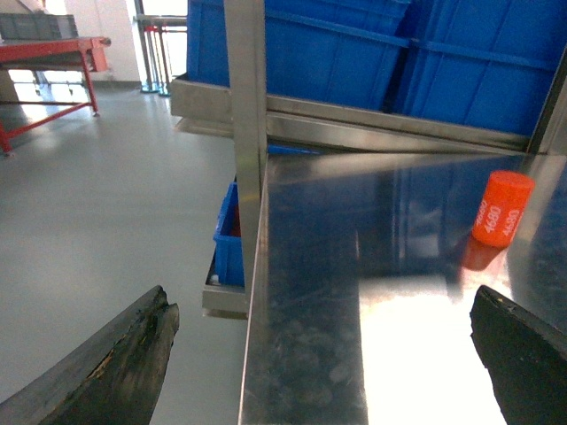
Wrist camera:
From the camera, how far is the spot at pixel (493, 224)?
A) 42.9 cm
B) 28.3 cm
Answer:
A)
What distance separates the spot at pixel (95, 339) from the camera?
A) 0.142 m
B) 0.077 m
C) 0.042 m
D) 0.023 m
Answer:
B)
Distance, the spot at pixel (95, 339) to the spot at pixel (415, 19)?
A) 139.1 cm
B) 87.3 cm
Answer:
B)
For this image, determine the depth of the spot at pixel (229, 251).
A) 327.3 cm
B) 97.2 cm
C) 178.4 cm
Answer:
B)
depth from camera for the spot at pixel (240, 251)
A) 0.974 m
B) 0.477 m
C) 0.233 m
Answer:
A)
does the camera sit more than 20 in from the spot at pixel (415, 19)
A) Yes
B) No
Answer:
A)
